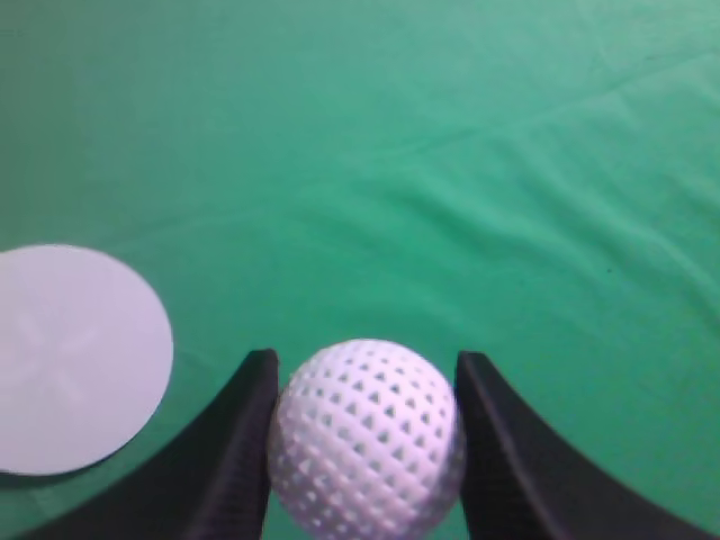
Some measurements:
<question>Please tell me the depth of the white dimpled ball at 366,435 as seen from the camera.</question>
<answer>8.8 centimeters</answer>
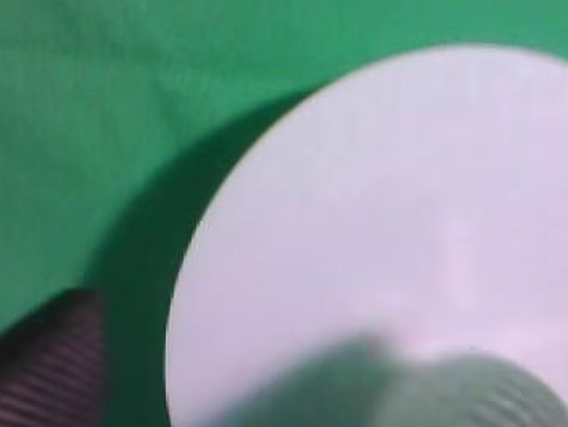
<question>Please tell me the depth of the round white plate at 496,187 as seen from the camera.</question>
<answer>16.1 centimeters</answer>
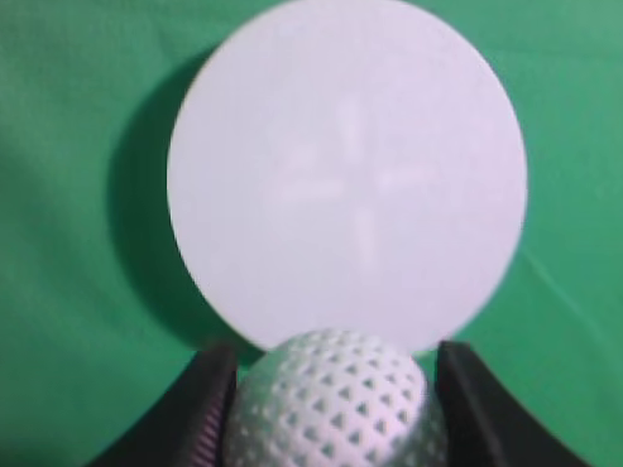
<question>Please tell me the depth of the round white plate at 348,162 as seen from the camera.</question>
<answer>20.2 centimeters</answer>
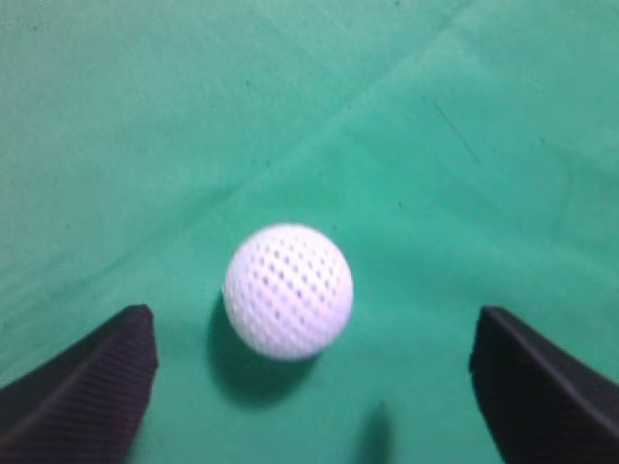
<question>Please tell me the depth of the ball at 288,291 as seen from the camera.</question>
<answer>12.9 centimeters</answer>
